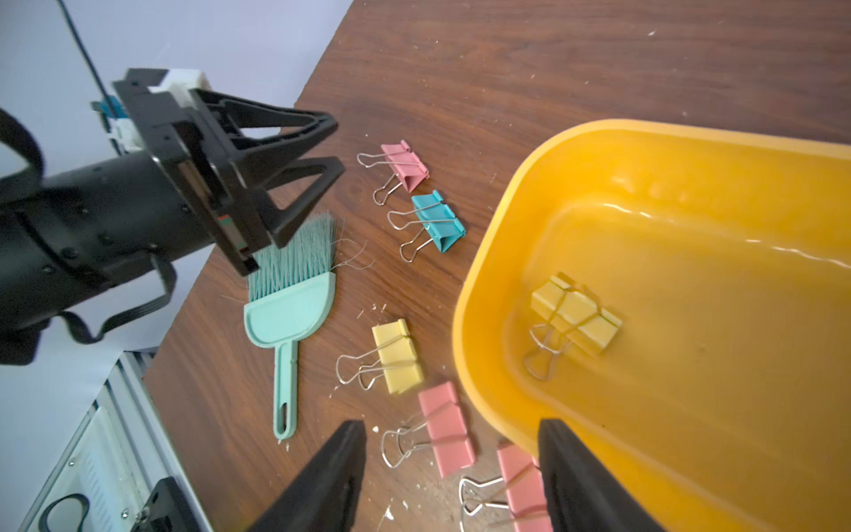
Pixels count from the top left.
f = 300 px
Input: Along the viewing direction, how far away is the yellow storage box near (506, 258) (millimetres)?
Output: Roughly 195 mm
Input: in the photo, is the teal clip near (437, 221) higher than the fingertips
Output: Yes
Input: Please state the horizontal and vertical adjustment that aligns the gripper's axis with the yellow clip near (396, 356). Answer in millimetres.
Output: Left: 34 mm and down: 77 mm
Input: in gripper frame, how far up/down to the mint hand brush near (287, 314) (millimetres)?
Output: Down: 92 mm
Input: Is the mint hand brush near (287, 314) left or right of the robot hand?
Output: Left
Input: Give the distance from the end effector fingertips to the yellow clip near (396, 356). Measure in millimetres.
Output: Roughly 146 mm
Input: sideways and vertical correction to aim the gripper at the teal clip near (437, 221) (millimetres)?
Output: Left: 1 mm and up: 5 mm
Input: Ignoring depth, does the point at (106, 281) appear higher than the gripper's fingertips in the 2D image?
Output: Yes
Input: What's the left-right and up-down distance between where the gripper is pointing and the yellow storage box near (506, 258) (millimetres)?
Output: Right: 44 mm and up: 6 mm
